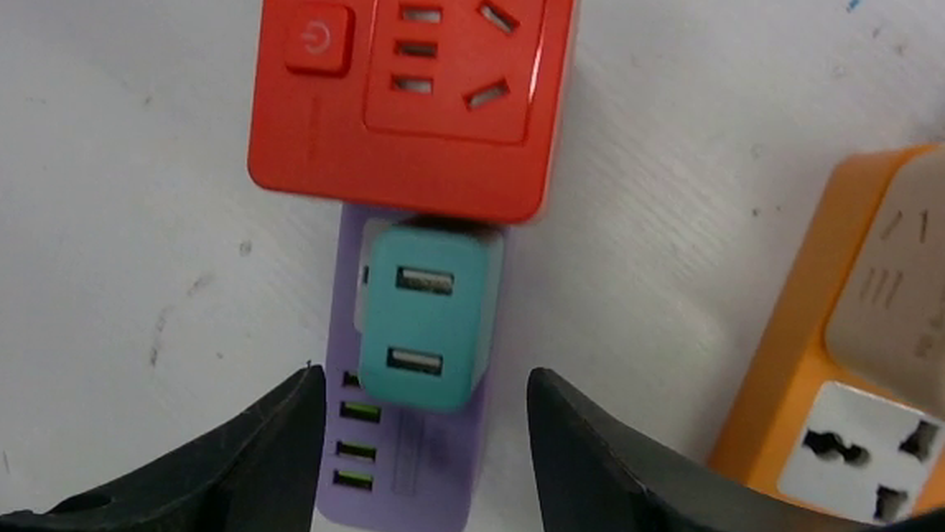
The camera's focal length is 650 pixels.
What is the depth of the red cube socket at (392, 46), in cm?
12.2
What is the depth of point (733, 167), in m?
0.194
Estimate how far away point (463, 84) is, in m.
0.120
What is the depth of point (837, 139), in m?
0.188
